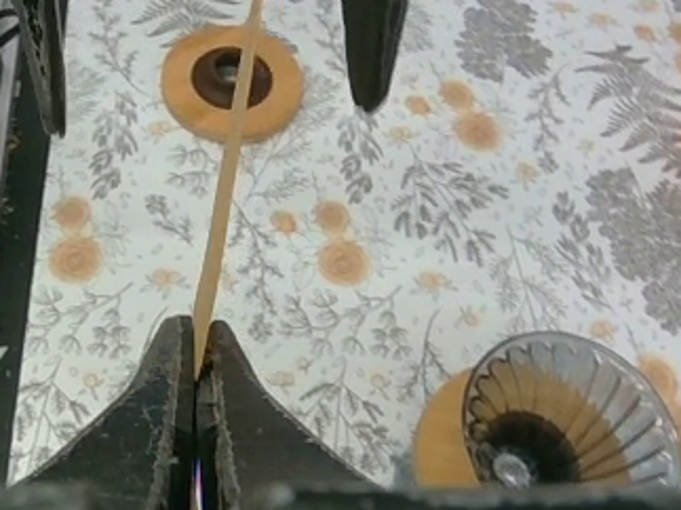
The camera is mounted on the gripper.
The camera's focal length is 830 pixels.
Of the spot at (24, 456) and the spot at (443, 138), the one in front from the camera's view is the spot at (24, 456).
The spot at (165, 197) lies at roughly 63.5 cm from the camera.
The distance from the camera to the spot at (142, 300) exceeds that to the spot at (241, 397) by 48.4 cm.
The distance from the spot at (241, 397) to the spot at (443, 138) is 63.2 cm.
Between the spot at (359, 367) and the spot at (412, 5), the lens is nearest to the spot at (359, 367).
